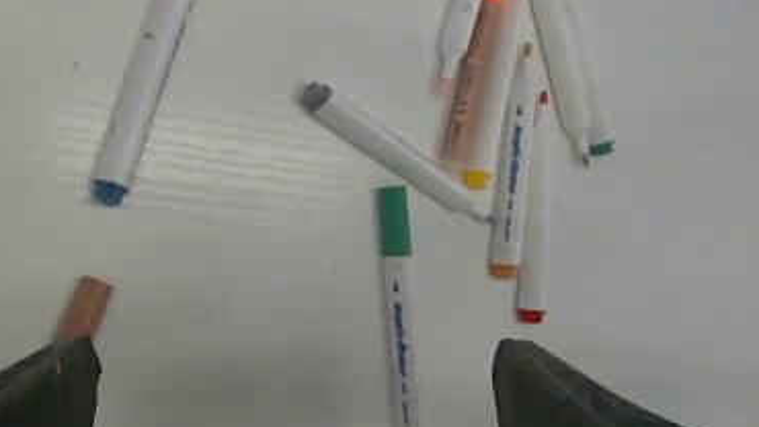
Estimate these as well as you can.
1. remaining end effector advance to the brown cap near [89, 300] in millimeters?
89
2. how far forward must the claw go to be level with the white pen near [171, 3]
Report lengths in millimeters.
177
3. Sideways move to line up with the brown cap near [89, 300], please. Report lengths in millimeters. Positive means right.
-77
4. Determine whether the white pen near [171, 3] is positioned to the right of the gripper in the frame.
no
